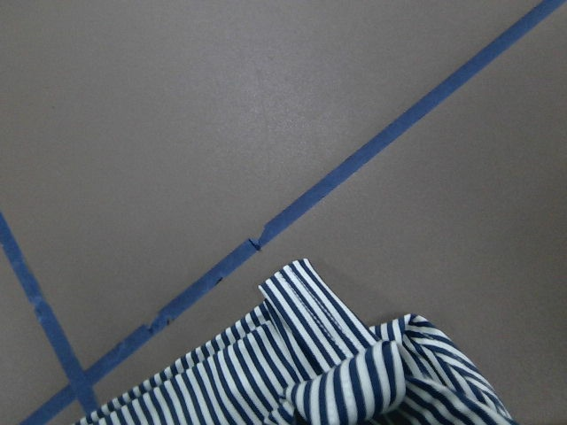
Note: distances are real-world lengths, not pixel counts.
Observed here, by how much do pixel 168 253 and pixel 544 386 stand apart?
0.211 meters

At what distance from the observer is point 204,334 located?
230mm

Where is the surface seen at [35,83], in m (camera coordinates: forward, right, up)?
(0.319, -0.194, 0.100)

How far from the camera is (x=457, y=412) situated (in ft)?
0.588

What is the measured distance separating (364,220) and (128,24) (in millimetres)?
245

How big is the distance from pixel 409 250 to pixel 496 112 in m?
0.102

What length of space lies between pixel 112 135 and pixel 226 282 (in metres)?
0.139

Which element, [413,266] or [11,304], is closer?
[413,266]

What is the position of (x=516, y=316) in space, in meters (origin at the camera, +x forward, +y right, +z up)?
(0.207, 0.117, -0.053)

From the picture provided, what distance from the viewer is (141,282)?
0.247m

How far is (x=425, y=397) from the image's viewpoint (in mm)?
186

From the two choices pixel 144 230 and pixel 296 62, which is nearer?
pixel 144 230

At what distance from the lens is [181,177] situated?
0.879ft

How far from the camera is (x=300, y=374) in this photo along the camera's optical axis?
0.206 metres

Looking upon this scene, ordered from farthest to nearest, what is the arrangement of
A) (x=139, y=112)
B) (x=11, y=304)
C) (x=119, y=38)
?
(x=119, y=38) > (x=139, y=112) > (x=11, y=304)

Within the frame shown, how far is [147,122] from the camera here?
0.945 feet

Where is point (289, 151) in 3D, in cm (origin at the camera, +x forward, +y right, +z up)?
(26.1, 0.3, 3.8)

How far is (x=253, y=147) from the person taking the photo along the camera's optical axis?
266 mm

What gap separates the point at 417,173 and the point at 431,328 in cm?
9.0

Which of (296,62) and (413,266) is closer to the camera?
(413,266)

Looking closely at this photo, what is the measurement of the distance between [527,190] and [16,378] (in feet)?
1.027

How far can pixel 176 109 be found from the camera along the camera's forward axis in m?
0.288

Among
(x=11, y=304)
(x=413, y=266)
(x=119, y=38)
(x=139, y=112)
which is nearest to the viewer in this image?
(x=413, y=266)
